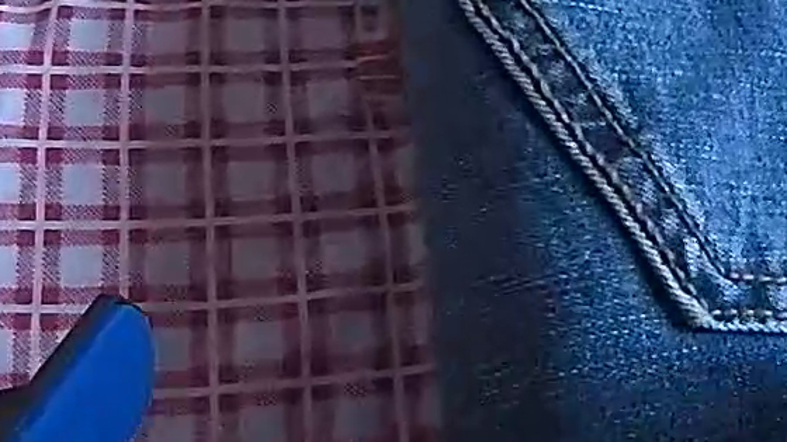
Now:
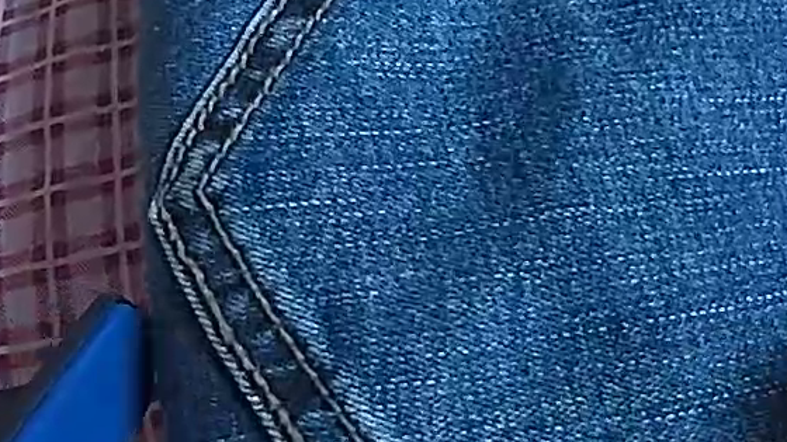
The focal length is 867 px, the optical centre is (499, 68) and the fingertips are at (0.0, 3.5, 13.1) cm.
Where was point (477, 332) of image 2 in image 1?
[731, 120]
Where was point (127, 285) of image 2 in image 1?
[288, 101]
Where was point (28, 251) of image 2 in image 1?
[180, 54]
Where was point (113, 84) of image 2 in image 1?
out of view
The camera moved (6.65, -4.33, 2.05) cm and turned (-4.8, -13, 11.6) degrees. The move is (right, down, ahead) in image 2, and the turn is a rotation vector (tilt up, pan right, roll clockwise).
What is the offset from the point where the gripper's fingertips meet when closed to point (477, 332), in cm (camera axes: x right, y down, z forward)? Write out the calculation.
In image 1: (731, 120)
Lens distortion: small
With the camera's turn undone = (731, 120) rotated by (4.8, 13, -11.6) degrees = (957, -25)
Parallax in x = 957 − 477 = 480 px
Pixels from centre = 957 − 499 = 458 px
Depth = (focal length × move right − pixels from centre × move ahead) / parallax = (867 × 6.65 − 458 × 2.05) / 480 = (5765.55 − 938.9) / 480 = 4826.65 / 480 = 10.1 cm
Right of the camera = (x − centre x) × depth / focal length = (477 − 499) × 10.1 / 867 = -0.3 cm
Down from the camera = (y − centre y) × depth / focal length = (332 − 68) × 10.1 / 867 = 3.1 cm
From the fingertips = (right, down, depth) − fingertips = (-0.3, 3.1, 10.1) − (0.0, 3.5, 13.1) = (-0.3, -0.4, -3.0) cm
Would closing now pinch that exact spot? maybe
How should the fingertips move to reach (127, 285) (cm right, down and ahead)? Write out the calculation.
In image 1: (288, 101)
Lens distortion: too large to triangulate
Estimated depth ≈ 14.5 cm
Right of the camera ≈ -6.8 cm
Down from the camera ≈ 4.0 cm
From the fingertips = (right, down, depth) − fingertips = (-6.8, 4.0, 14.5) − (0.0, 3.5, 13.1) = (-6.8, 0.5, 1.4) cm
Would closing now pinch that exact spot? no
